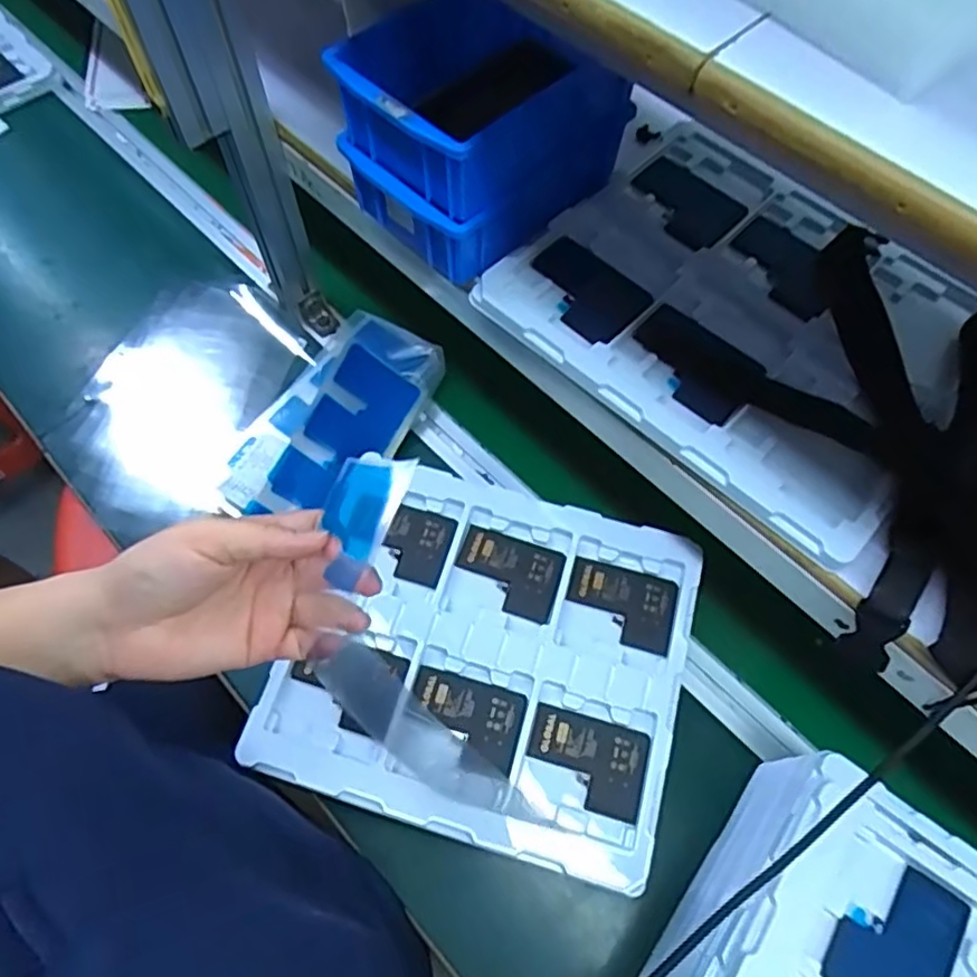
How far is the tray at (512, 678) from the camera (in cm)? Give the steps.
Opposite edges: (270, 671), (662, 800)
Actual size: about 33.9 cm
Size in the image = sqrt((662 - 270)^2 + (800 - 671)^2) = 413 px
Focal length: about 680 px
Depth = focal length * actual size / size in the image = 680 * 33.9 / 413 = 55.8 cm
